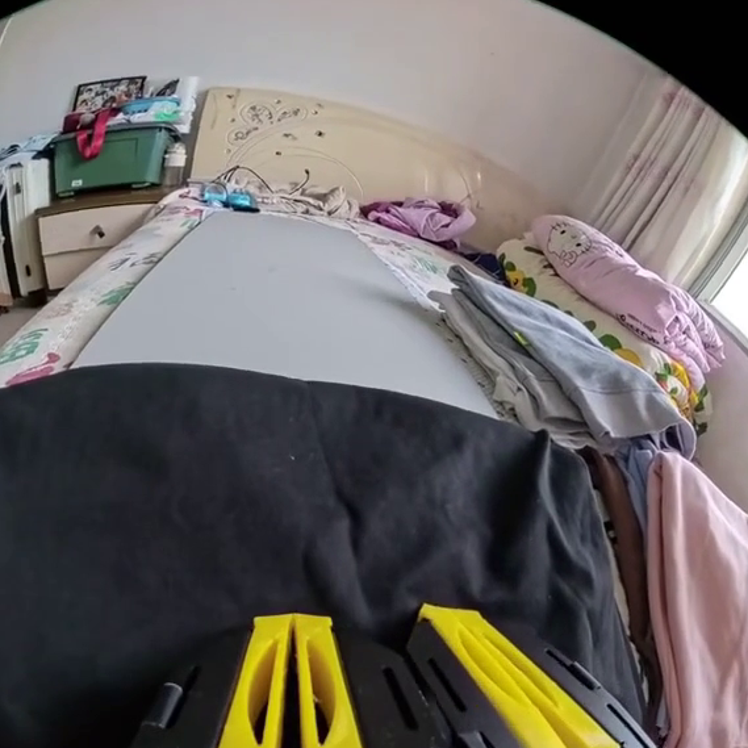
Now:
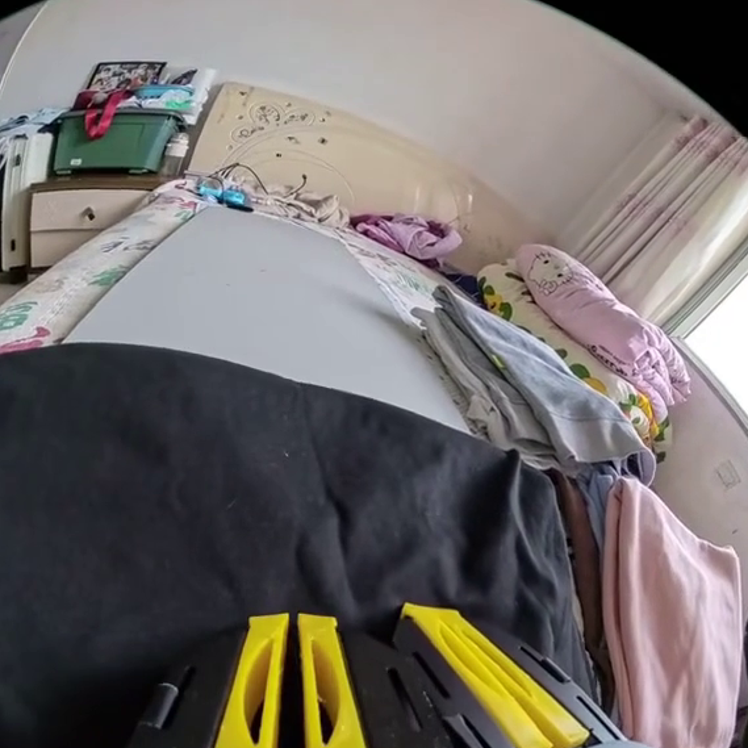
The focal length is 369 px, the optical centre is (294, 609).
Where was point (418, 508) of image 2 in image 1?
[437, 501]
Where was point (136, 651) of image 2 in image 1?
[139, 667]
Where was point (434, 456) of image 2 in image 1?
[454, 445]
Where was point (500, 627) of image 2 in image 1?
[529, 626]
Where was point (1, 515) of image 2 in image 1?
[14, 542]
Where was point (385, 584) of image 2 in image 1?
[401, 585]
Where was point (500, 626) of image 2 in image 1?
[529, 625]
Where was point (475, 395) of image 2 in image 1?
[500, 375]
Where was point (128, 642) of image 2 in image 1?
[131, 658]
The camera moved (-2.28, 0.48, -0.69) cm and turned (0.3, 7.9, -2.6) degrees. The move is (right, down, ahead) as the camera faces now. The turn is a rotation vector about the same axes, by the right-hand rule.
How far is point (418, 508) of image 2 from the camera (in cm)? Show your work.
Same point in image 1: (437, 501)
Lens distortion: too large to triangulate
Estimated depth ≈ 25.8 cm
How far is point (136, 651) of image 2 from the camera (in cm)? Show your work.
Same point in image 1: (139, 667)
Lens distortion: too large to triangulate
Estimated depth ≈ 15.3 cm
